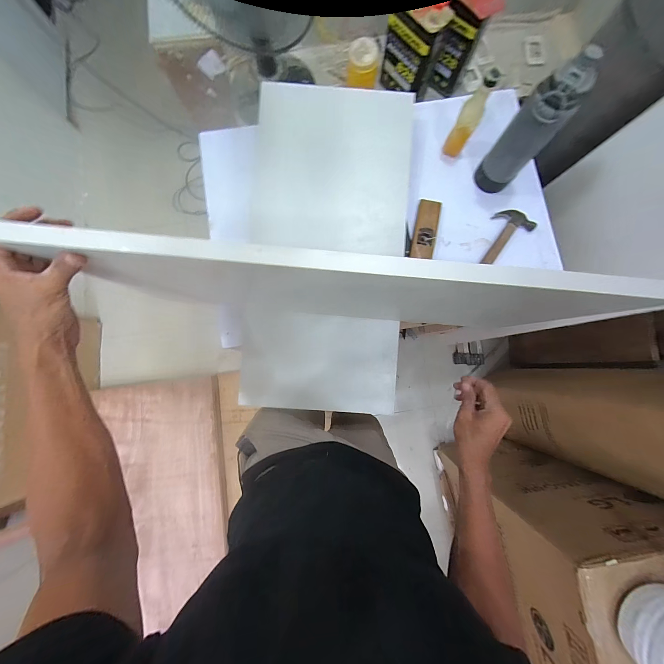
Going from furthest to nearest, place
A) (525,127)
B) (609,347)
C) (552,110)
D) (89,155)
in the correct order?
(89,155) → (609,347) → (525,127) → (552,110)

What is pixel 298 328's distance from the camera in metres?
0.716

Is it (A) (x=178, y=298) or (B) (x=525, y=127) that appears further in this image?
(A) (x=178, y=298)

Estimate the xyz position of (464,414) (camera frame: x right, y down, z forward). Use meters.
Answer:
(0.231, 0.144, 0.496)

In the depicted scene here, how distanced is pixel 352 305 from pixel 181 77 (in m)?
1.453

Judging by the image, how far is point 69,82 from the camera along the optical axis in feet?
5.719

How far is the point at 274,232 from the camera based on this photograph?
0.779m

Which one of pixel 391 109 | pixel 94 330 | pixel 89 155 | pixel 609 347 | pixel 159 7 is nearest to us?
pixel 391 109

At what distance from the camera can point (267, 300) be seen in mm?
690

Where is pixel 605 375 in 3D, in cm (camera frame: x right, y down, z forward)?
(77.0, 12.4, 80.1)

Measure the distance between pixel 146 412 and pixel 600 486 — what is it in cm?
179.6

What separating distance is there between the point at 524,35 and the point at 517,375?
125.4cm

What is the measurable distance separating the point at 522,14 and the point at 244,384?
1.594 metres

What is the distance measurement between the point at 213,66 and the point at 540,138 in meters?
1.394

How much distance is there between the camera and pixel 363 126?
726 mm

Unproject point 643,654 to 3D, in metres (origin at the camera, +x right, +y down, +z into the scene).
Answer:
(0.574, 0.595, 0.525)

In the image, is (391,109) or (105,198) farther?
(105,198)

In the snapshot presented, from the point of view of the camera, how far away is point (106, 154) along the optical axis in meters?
1.661

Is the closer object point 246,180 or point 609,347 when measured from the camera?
point 246,180

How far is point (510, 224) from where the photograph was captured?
0.738m

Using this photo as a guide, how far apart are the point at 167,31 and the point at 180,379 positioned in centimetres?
151.7

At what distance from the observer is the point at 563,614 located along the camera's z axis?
66.2 centimetres

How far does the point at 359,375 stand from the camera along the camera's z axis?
2.365 ft
